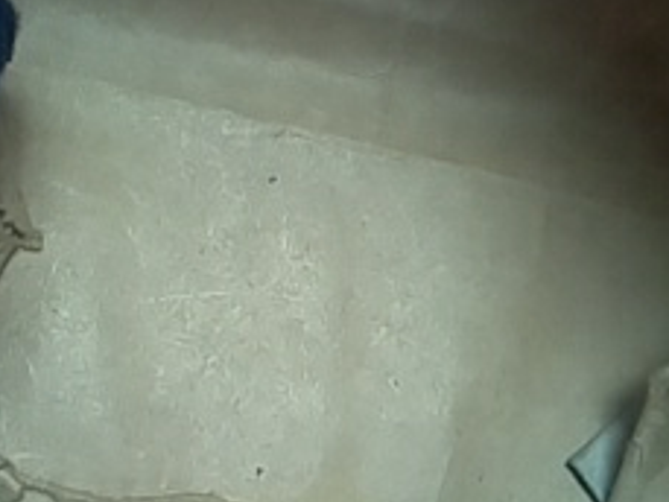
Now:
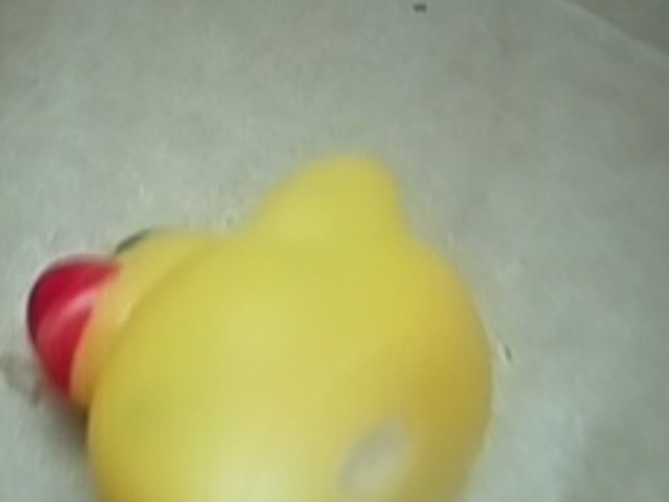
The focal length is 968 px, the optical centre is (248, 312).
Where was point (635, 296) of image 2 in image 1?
[453, 321]
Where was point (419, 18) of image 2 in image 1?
[275, 188]
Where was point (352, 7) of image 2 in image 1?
[232, 195]
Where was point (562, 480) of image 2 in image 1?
[446, 444]
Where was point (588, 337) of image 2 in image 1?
[435, 357]
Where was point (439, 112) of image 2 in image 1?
[308, 248]
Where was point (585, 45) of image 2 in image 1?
[378, 167]
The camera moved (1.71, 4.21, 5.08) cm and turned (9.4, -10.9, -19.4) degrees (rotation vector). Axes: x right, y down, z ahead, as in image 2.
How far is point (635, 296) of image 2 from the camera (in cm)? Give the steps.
Match in image 1: (453, 321)
Lens distortion: small
Corrected for the turn = (453, 321) rotated by (-9.4, 10.9, 19.4) degrees = (615, 591)
Shift in y = 591 - 296 = 295 px
Pixels from centre = 591 - 312 = 279 px
Depth = (focal length * move down - pixels from centre * move ahead) / shift = (968 * 4.21 - 279 * 5.08) / 295 = (4075.28 - 1417.32) / 295 = 2657.96 / 295 = 9.0 cm
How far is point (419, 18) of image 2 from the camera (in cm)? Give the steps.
Match in image 1: (275, 188)
Lens distortion: small
Corrected for the turn = (275, 188) rotated by (-9.4, 10.9, 19.4) degrees = (473, 392)
Shift in y = 392 - 18 = 374 px
Pixels from centre = 392 - 312 = 80 px
Depth = (focal length * move down - pixels from centre * move ahead) / shift = (968 * 4.21 - 80 * 5.08) / 374 = (4075.28 - 406.4) / 374 = 3668.88 / 374 = 9.8 cm
